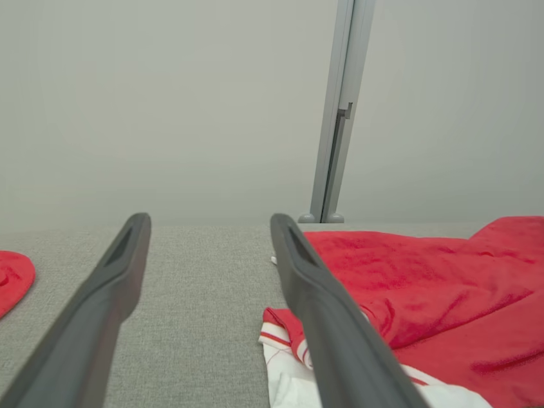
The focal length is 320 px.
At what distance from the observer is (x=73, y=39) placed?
541mm

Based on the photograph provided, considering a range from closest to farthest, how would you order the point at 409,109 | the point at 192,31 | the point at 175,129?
the point at 192,31 < the point at 175,129 < the point at 409,109

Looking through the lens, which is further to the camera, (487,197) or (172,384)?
(487,197)

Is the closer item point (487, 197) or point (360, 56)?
point (360, 56)

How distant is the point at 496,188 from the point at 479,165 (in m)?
0.083

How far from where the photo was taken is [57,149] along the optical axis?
616 millimetres

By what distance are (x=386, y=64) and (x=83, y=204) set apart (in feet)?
2.371

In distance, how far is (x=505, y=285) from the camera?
12.81 inches

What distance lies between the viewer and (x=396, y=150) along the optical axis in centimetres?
75.4

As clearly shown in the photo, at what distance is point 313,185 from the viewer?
29.79 inches

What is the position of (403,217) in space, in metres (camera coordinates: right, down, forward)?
(0.319, 0.034, 0.833)

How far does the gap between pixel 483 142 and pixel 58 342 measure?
35.44 inches

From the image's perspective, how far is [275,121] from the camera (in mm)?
678

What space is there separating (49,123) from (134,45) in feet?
0.802

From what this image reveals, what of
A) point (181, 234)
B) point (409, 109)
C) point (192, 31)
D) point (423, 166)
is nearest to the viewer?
point (181, 234)

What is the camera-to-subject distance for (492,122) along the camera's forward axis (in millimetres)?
760

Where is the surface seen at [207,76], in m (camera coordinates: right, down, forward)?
(-0.127, -0.254, 0.615)

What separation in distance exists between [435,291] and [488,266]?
3.28 inches

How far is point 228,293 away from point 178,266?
7.3 centimetres

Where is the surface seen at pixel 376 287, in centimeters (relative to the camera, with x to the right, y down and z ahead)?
(9.7, 8.0, 31.7)

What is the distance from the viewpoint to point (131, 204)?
0.695 meters

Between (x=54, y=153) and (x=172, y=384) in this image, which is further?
(x=54, y=153)

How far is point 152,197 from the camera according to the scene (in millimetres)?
699
